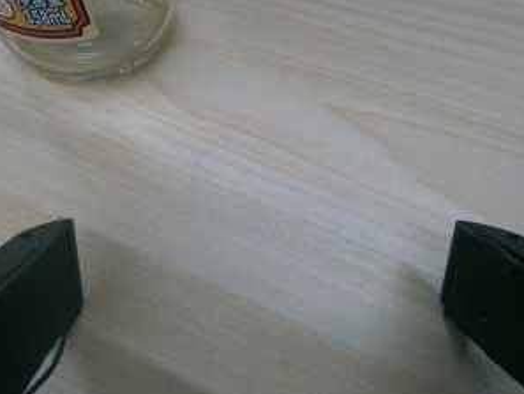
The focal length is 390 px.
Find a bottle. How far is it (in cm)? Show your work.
Location: (83, 37)
Opposite edges: (2, 39), (163, 39)
Size in the image = 163 - 2 = 161 px
True size ≈ 5.0 cm
Distance = focal length × true size / size in the image = 390 × 5.0 / 161 = 12.1 cm
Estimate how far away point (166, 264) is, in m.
0.102
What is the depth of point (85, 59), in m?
0.118
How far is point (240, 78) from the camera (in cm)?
13.2
